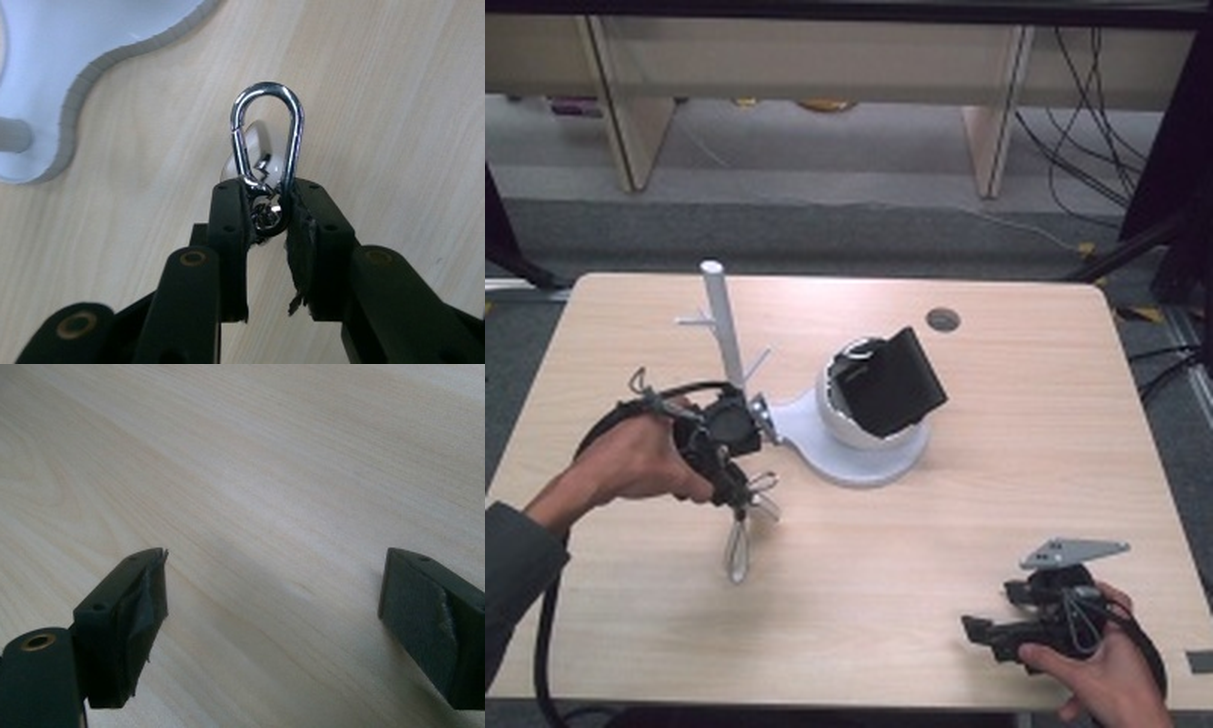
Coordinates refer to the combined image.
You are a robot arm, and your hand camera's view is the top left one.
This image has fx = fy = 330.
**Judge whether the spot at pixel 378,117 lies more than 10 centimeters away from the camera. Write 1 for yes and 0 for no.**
1

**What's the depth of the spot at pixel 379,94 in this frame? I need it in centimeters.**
Approximately 19.6 centimeters.

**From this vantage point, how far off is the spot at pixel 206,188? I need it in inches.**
It's roughly 8.0 inches from the lens.

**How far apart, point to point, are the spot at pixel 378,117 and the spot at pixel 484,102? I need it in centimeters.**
Best guess: 6.2 centimeters.

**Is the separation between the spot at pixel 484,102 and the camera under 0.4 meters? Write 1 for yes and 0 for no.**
1

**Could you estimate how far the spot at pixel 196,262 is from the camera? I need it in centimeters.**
It's 6.9 centimeters away.

